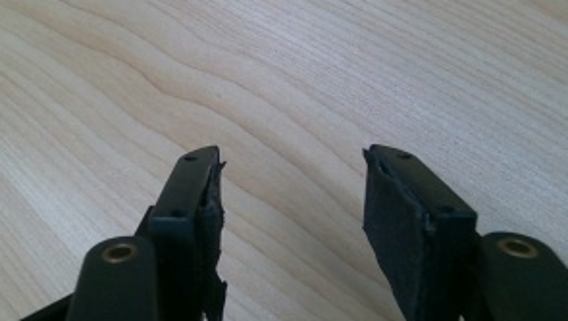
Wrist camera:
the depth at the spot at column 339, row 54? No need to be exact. ~16 centimetres
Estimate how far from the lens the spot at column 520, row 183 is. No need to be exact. ~14 centimetres
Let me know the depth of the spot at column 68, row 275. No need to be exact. ~15 centimetres
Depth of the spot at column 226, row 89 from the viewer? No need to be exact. ~17 centimetres
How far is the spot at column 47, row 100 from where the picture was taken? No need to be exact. ~17 centimetres
